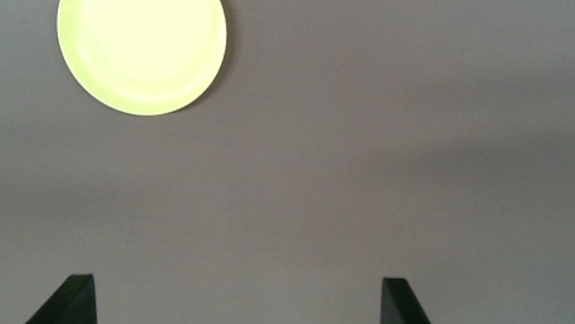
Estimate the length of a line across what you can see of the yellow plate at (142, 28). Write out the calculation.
Physical span ≈ 18.8 cm
Edge pixels: (57, 28), (226, 28)
Apparent span = 226 − 57 = 169 px
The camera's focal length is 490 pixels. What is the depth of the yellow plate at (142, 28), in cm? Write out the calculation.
Depth = focal length × physical span / apparent span = 490 × 18.8 / 169 = 54.5 cm
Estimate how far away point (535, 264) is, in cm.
59.1
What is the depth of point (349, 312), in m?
0.62
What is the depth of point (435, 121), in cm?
55.5
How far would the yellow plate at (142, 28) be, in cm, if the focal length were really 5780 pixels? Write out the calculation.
Depth = focal length × physical span / apparent span = 5780 × 18.8 / 169 = 643.0 cm
